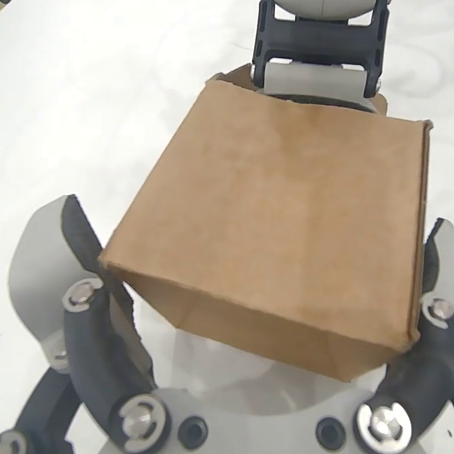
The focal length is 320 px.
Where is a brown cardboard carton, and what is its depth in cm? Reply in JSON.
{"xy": [272, 230], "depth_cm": 9.0}
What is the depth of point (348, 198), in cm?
9.6
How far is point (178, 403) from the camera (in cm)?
6.1
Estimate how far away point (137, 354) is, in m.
0.08
